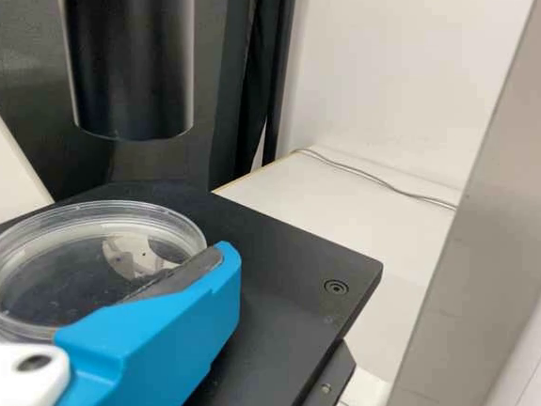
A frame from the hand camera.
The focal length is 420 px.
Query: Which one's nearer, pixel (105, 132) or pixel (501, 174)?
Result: Pixel (501, 174).
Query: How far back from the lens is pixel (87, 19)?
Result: 13cm.
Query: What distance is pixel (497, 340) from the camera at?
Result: 10cm.
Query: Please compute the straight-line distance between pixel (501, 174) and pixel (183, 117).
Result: 11cm.
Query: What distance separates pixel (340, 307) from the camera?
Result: 20cm.
